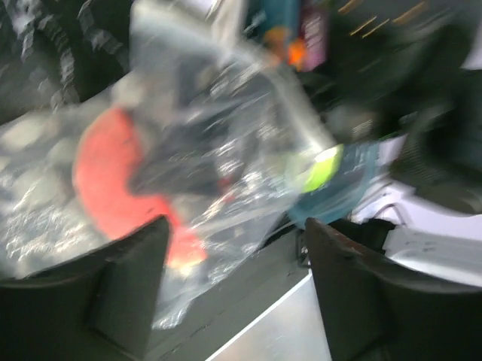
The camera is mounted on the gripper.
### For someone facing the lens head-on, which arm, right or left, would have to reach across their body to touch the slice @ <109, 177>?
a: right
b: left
b

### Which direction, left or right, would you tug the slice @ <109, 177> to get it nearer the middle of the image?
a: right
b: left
a

